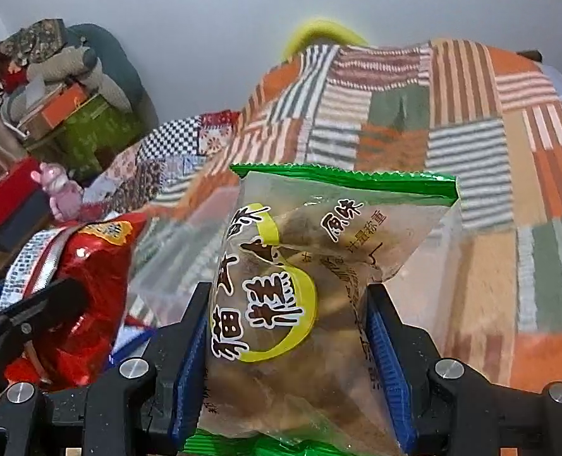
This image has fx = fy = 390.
Q1. Which object has the greater depth, point 81,282 or point 211,64?
A1. point 211,64

Q2. What's the distance to point 548,378 from the camera position?
A2. 0.201 metres

Q3. Is point 502,309 located more distant from the camera compared to point 382,120? Answer yes or no.
A3. no

Q4. Report the depth value at point 552,73.
A4. 0.549 metres

Q5. Distance of point 211,64 relative to point 552,73?
A5. 1.431 metres

Q6. Give me the depth of point 499,295.
A6. 0.260 metres

